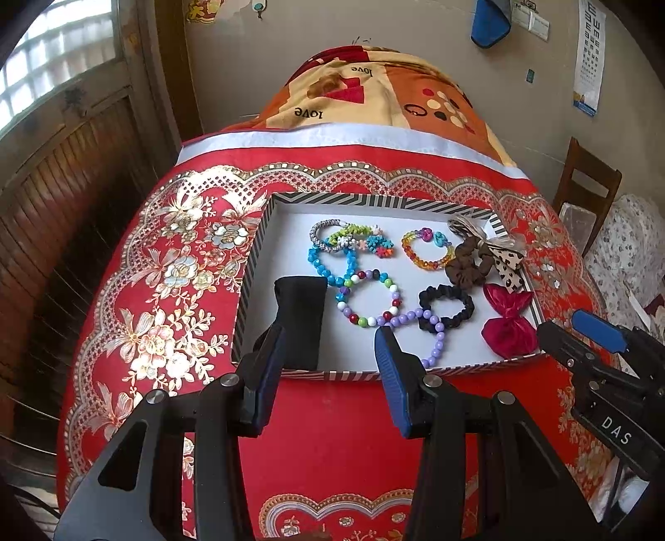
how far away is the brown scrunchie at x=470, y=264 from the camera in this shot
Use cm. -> 27.3 centimeters
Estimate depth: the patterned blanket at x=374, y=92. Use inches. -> 16.4 inches
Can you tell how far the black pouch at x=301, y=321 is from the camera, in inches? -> 8.2 inches
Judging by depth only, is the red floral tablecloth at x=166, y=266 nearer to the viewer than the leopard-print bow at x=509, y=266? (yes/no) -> No
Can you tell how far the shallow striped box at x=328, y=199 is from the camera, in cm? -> 33.1 centimeters
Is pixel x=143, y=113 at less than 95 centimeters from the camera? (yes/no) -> Yes
